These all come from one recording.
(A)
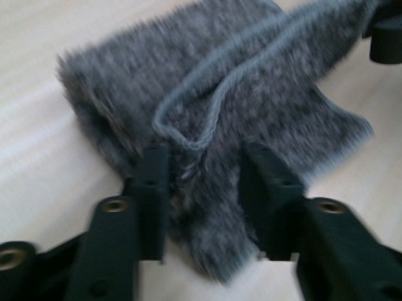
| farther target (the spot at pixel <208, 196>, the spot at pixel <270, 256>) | the spot at pixel <208, 196> |
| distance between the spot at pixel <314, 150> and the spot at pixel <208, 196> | 8.8 centimeters |
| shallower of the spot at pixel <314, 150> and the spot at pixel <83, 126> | the spot at pixel <83, 126> |
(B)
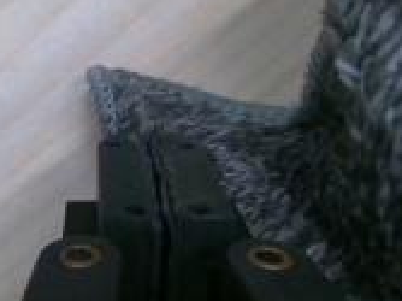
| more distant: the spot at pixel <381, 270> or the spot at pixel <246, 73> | the spot at pixel <246, 73> |
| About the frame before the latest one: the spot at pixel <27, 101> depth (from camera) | 13.7 centimeters |
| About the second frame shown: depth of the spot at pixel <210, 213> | 8.1 centimeters |
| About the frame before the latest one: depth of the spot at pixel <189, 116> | 12.8 centimeters |
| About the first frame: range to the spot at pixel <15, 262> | 5.2 centimeters |
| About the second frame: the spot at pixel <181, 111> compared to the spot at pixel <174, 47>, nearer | the spot at pixel <181, 111> |
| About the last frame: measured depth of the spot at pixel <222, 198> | 8.5 centimeters |
